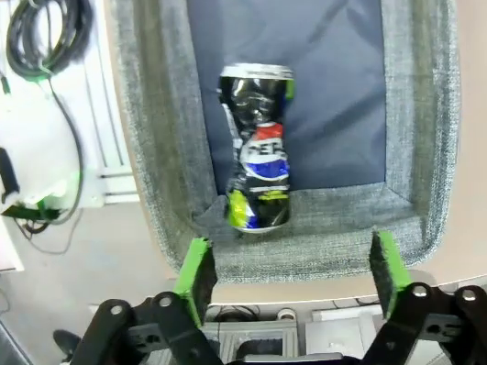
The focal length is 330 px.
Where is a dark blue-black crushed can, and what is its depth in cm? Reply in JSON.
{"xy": [256, 149], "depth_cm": 25.5}
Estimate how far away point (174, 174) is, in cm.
27.4
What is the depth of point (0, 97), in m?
0.383
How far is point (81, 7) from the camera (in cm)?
37.1
